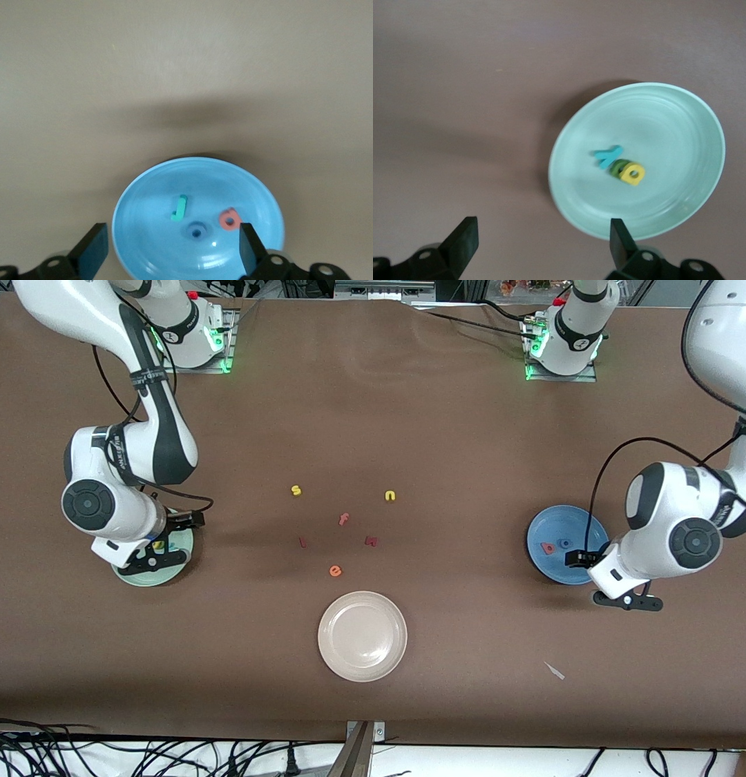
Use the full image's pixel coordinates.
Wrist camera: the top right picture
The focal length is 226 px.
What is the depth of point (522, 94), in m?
0.242
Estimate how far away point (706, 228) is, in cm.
32.2
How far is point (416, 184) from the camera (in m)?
0.274
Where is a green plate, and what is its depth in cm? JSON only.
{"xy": [638, 160], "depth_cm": 27.3}
